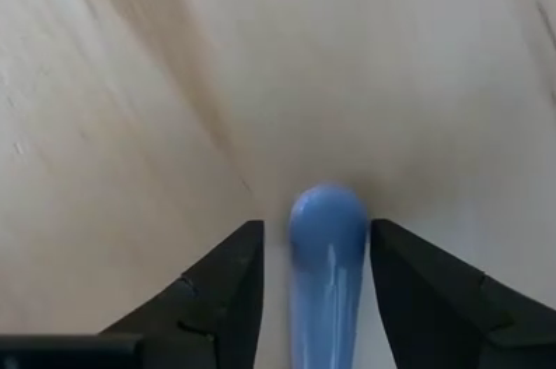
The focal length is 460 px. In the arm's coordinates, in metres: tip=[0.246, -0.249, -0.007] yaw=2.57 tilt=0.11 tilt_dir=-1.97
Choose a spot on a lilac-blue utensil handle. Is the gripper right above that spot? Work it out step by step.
Lilac-blue utensil handle: at (328, 274)
Going straight down, the gripper lands at: (321, 240)
Offset right in the image ≈ 0.002 m
Offset up in the image ≈ -0.010 m
Image right, in the arm's axes = (cos(yaw), sin(yaw)) = (cos(2.57), sin(2.57)) = (-0.841, 0.541)
Image up, in the arm's axes = (-sin(yaw), cos(yaw)) = (-0.541, -0.841)
Move = offset right * image right + offset up * image up = 0.002 * (-0.841, 0.541) + (-0.010) * (-0.541, -0.841) = (0.004, 0.009) m
Goal = tip + move = (0.246, -0.249) + (0.004, 0.009) = (0.250, -0.240) m
Length of the move = sqrt(0.004^2 + 0.009^2) = 0.010 m
Lined up (within 0.02 m)? 0.010 < 0.02, so yes
